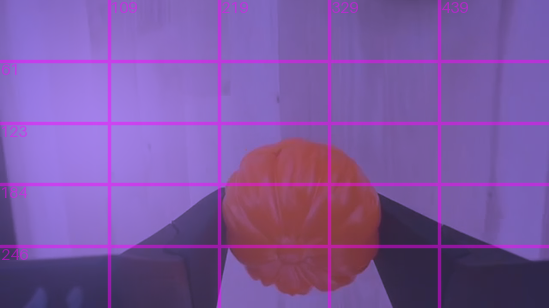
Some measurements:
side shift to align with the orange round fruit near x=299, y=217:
Left 4 millimeters
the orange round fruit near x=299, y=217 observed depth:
72 millimeters
